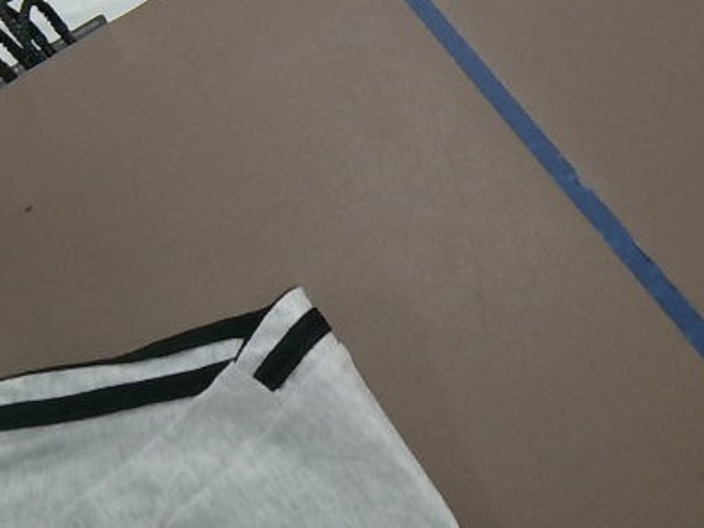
### Let me check the distance from the surface at (188, 274) to the surface at (137, 373). Measure in millimeters. Leave out the unit.
49

### For this image, is the camera closer to the surface at (583, 527) or not, when compared with the surface at (475, 124)?
Yes.

### Estimate the camera's range to the surface at (52, 378). Measure in millimeters. Leave out the unit.
340

### What is the true 3D distance from the surface at (583, 527) to the surface at (74, 129) (millimeters)? Leave out the unit.
293

### What's the range from the camera to the surface at (74, 129) (millimeters)? Leave out the unit.
408

### closest to cam between the surface at (99, 119) and the surface at (137, 373)?
surface at (137, 373)

### How far does the camera sit from the surface at (188, 274) (millimeters)? Leave out the unit.
361

